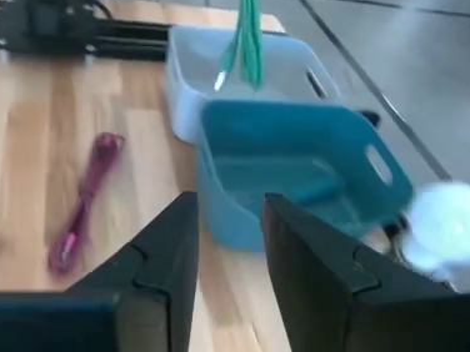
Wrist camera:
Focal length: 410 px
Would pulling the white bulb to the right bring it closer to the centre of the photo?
no
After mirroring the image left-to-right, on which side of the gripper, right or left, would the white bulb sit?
left
